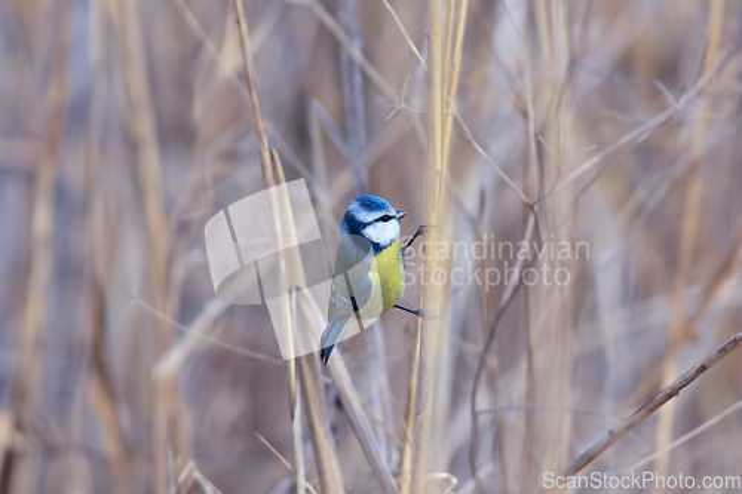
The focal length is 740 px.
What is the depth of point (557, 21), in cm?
59.1
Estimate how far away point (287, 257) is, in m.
0.527
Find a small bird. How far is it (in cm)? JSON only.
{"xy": [367, 267], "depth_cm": 46.7}
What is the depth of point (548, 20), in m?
0.587
